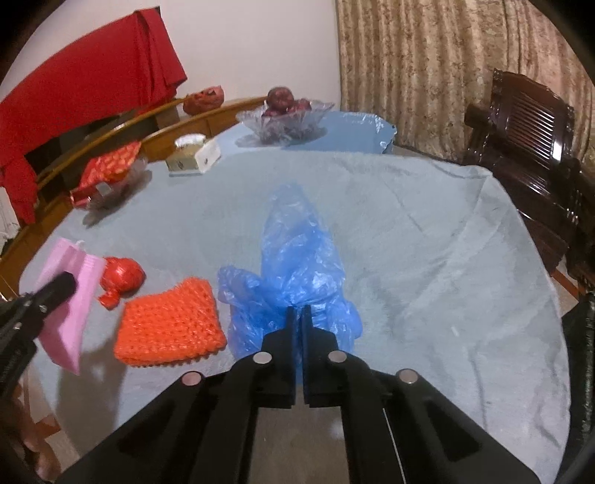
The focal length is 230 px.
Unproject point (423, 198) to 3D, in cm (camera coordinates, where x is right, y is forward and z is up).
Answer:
(18.3, 29.1, 8.0)

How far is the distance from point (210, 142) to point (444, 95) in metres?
1.977

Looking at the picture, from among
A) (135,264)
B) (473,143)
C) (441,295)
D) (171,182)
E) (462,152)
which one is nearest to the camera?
(441,295)

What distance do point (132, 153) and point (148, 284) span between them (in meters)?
0.460

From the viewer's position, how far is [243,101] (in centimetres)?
114.0

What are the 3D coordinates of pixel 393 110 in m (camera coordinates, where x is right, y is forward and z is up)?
(0.909, 1.729, 1.356)

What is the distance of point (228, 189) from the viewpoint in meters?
0.383

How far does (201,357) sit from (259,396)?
13.6 centimetres

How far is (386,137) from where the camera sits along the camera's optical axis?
76.8cm

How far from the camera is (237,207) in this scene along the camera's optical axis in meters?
0.333

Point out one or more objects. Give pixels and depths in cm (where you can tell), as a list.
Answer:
- blue tablecloth (428, 242): 23.2 cm
- orange foam net (171, 328)
- crumpled blue plastic bag (298, 253): 13.0 cm

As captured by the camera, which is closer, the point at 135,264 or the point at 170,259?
the point at 135,264

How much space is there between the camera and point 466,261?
20.4 centimetres

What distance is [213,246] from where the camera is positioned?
0.275 m

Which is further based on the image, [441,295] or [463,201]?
[463,201]

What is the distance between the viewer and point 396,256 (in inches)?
8.86

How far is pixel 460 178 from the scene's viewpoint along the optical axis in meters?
0.311

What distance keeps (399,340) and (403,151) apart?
2111 millimetres
